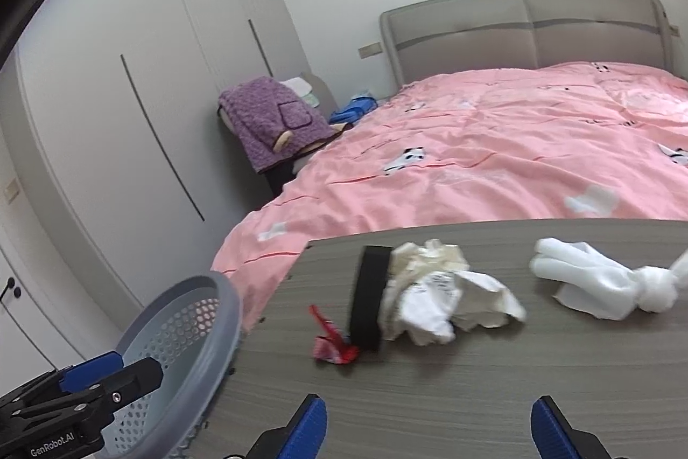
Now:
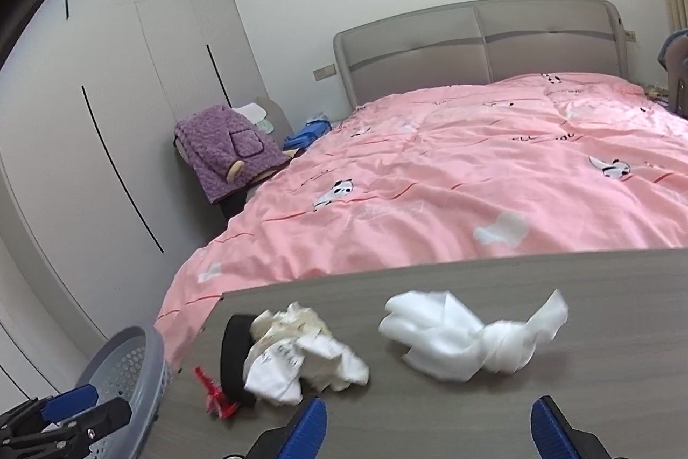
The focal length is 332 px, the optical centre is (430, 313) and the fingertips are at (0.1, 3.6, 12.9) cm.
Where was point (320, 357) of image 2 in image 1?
[481, 290]
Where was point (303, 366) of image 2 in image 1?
[461, 299]
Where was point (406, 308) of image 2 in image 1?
[558, 250]
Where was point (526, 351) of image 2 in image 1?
[674, 292]
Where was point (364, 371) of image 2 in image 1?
[521, 309]
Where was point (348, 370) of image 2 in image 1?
[509, 305]
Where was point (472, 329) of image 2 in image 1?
[626, 271]
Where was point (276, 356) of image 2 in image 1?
[431, 288]
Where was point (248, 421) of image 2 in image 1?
[372, 367]
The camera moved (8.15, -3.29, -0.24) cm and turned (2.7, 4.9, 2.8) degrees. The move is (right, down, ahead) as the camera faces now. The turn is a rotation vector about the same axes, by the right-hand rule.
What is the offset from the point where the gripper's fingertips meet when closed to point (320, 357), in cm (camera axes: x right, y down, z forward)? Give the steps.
In image 1: (481, 290)
Lens distortion: small
With the camera's turn undone = (481, 290) rotated by (-2.7, -4.9, -2.8) degrees = (451, 304)
Disparity in x = 451 - 320 = 131 px
Pixels from centre = 451 - 430 = 21 px
Depth = (focal length · move right - pixels from centre · move ahead) / disparity = (332 · 8.15 - 21 · (-0.24)) / 131 = (2705.8 - (-5.04)) / 131 = 2710.84 / 131 = 20.7 cm
Right of the camera ≈ -7.2 cm
Down from the camera ≈ 2.9 cm
Offset = (right, down, depth) - fingertips = (-7.2, 2.9, 20.7) - (0.1, 3.6, 12.9) = (-7.3, -0.7, 7.8) cm
Would closing now pinch that exact spot? no
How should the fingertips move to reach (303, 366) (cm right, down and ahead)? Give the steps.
In image 1: (461, 299)
Lens distortion: small
With the camera's turn undone = (461, 299) rotated by (-2.7, -4.9, -2.8) degrees = (432, 314)
Disparity in x = 432 - 303 = 129 px
Pixels from centre = 432 - 430 = 2 px
Depth = (focal length · move right - pixels from centre · move ahead) / disparity = (332 · 8.15 - 2 · (-0.24)) / 129 = (2705.8 - (-0.48)) / 129 = 2706.28 / 129 = 21.0 cm
Right of the camera ≈ -8.5 cm
Down from the camera ≈ 3.6 cm
Offset = (right, down, depth) - fingertips = (-8.5, 3.6, 21.0) - (0.1, 3.6, 12.9) = (-8.6, 0.0, 8.1) cm
Would closing now pinch that exact spot? no
